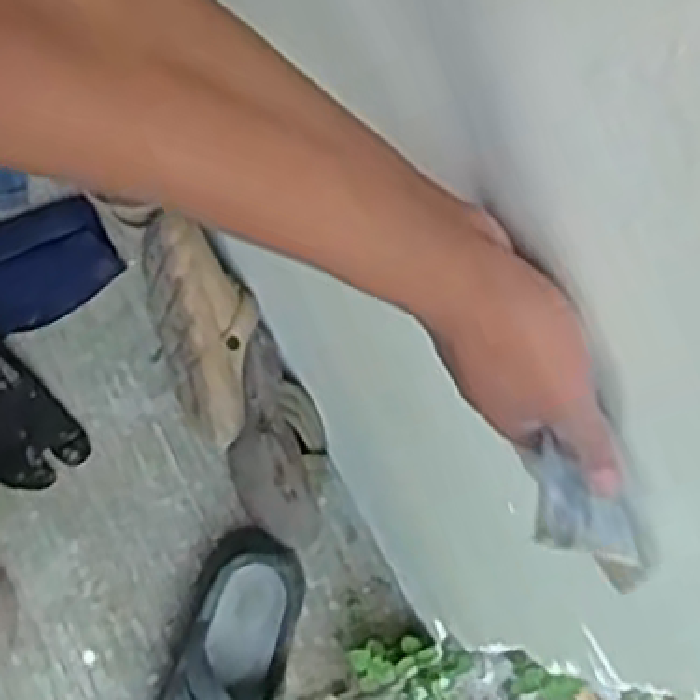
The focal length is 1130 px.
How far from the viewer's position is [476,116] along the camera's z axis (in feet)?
1.35

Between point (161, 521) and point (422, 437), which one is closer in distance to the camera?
point (422, 437)

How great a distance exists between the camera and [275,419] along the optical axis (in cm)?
104.4

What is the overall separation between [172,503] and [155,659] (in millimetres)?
142

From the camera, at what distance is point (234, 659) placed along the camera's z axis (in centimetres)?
100.5

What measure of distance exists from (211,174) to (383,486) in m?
0.65

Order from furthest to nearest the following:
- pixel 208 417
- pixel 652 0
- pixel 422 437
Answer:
pixel 208 417
pixel 422 437
pixel 652 0

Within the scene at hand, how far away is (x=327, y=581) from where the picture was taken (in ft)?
3.56

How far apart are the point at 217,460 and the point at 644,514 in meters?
0.68

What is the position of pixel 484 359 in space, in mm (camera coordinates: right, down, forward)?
(47, 3, 404)

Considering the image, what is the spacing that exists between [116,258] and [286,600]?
14.43 inches

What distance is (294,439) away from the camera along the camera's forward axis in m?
1.04

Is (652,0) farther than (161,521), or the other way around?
(161,521)

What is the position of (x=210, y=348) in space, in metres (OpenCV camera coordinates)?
(-0.127, -0.002, 1.021)

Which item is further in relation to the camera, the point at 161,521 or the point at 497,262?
the point at 161,521

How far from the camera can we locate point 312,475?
1.05 meters

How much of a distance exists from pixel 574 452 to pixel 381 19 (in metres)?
0.18

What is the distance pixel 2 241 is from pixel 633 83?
880 mm

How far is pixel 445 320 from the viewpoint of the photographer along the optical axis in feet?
1.29

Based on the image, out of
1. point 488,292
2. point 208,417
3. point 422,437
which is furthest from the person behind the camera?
point 208,417

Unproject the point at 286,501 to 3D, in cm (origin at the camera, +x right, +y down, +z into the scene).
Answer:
(-5.7, 13.3, 101.9)

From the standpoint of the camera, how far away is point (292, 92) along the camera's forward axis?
1.180 ft

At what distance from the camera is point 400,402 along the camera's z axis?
79.2cm
